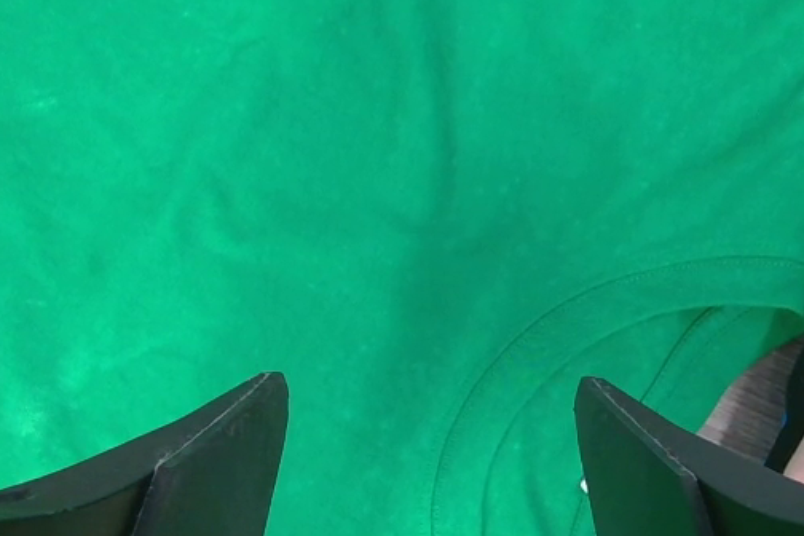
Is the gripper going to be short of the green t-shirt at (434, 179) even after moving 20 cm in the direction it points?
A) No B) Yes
A
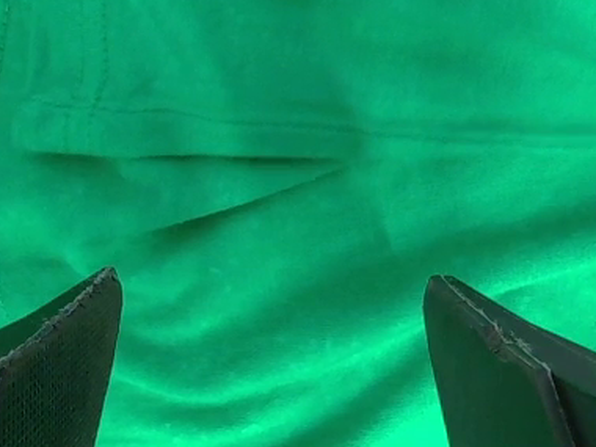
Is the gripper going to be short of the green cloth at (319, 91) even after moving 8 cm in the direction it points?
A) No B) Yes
A
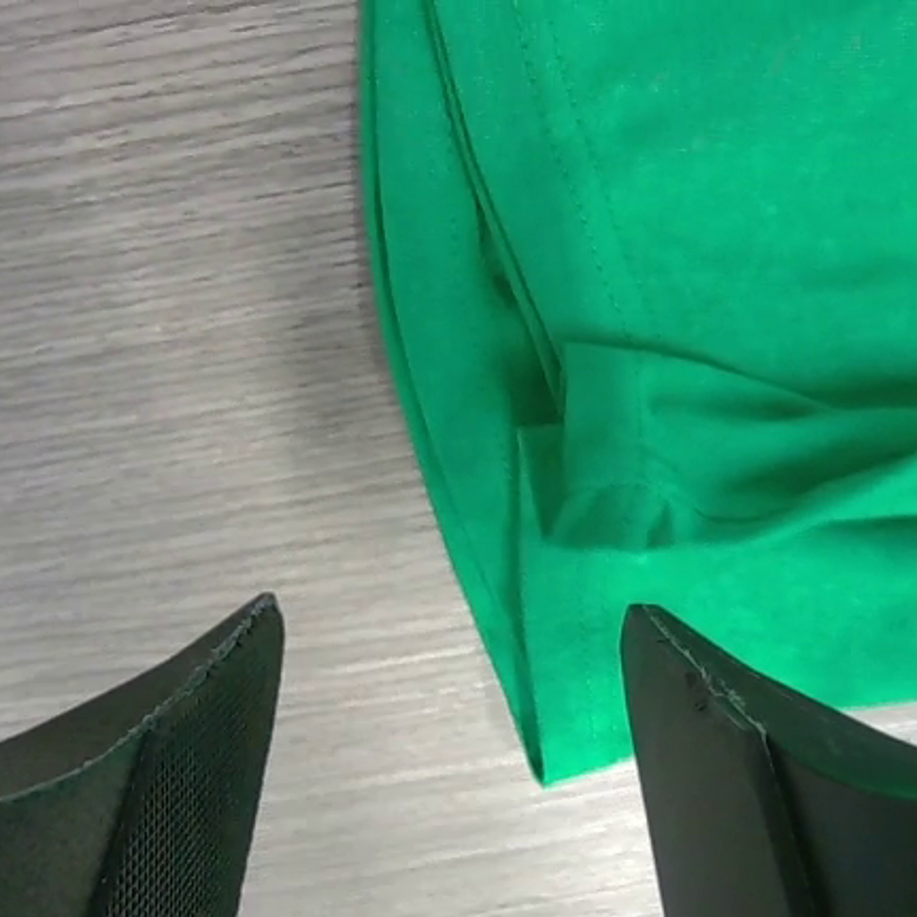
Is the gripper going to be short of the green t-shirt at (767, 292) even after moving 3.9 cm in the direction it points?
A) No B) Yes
B
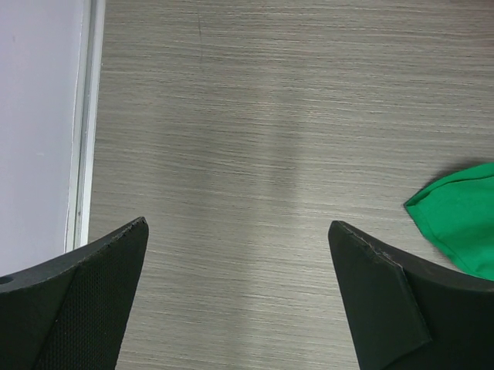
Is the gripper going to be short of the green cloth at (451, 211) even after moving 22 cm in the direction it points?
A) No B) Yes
A
